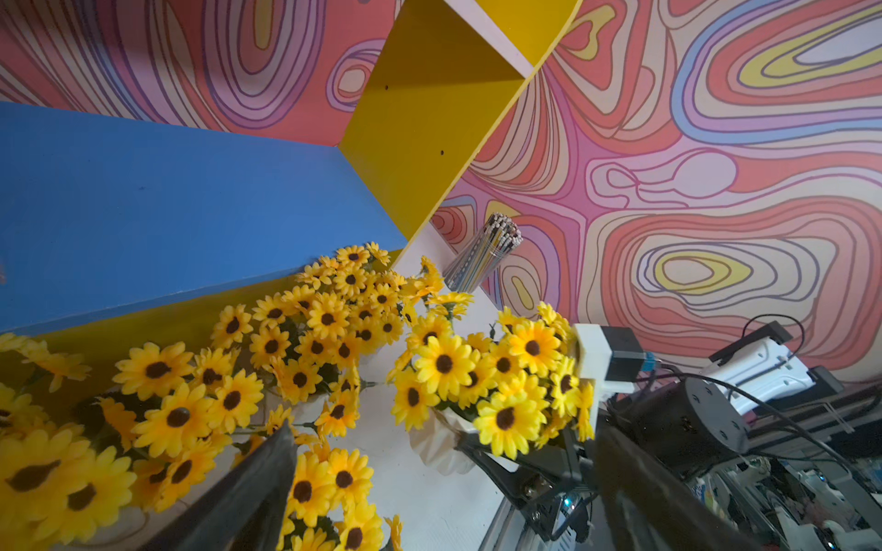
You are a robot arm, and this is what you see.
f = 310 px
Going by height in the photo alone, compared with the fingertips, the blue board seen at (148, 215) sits higher.
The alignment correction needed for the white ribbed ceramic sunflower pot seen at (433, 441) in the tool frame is 0.8 cm to the left and 14.8 cm down.
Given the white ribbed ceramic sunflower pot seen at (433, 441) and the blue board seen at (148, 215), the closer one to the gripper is the white ribbed ceramic sunflower pot.
